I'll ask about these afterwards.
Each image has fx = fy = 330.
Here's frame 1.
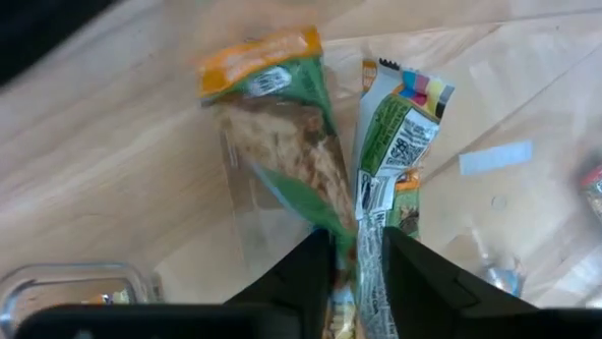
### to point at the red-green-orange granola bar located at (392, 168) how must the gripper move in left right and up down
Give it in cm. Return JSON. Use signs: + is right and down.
{"right_cm": 1.0, "down_cm": -2.5}

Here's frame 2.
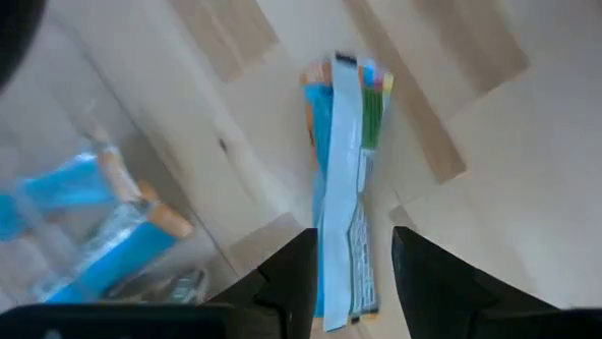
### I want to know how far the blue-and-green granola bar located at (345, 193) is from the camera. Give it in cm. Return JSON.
{"result_cm": 14.8}

